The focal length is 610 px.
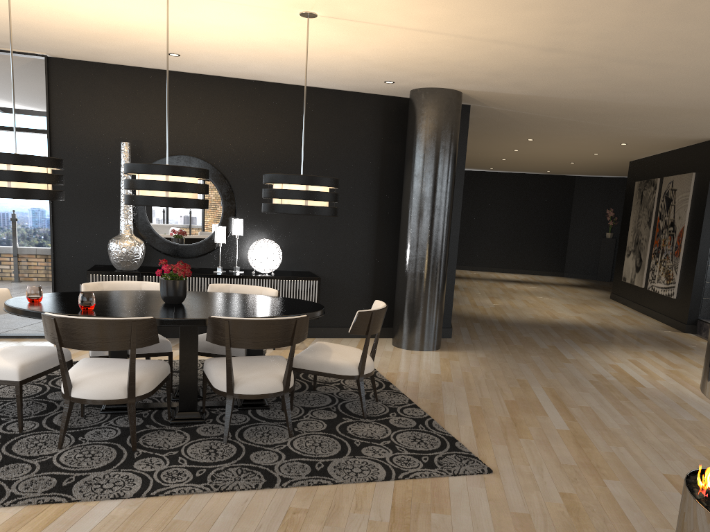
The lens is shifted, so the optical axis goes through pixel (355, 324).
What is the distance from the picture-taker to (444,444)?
13.0ft

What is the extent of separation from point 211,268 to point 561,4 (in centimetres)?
424

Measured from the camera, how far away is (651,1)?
3479 mm

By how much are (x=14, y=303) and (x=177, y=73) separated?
3.32m

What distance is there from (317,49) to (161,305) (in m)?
2.51

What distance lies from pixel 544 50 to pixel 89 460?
4.22m

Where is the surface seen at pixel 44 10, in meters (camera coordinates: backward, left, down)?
(-4.34, 2.20, -2.23)

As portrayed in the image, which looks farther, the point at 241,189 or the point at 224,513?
the point at 241,189

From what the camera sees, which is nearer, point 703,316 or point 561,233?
point 703,316

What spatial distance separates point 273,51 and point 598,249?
44.1 feet

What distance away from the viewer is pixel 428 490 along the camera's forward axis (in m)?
3.31

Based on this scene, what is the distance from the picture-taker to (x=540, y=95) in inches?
246

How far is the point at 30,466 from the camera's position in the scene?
10.8 ft

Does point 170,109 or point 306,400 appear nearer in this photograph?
point 306,400

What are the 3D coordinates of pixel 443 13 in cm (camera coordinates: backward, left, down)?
(-391, -56, -199)

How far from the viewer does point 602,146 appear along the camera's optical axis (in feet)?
32.9

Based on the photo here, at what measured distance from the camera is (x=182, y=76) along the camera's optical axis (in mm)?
6152

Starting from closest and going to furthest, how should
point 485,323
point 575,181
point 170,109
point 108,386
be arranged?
1. point 108,386
2. point 170,109
3. point 485,323
4. point 575,181

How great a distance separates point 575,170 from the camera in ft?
48.3

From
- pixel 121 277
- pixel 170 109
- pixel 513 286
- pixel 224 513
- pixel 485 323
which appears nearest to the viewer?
pixel 224 513

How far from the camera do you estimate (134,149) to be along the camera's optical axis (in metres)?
6.17

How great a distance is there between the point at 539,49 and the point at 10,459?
14.7 ft

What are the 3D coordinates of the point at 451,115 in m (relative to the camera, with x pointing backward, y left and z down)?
(-6.27, -0.98, -2.15)
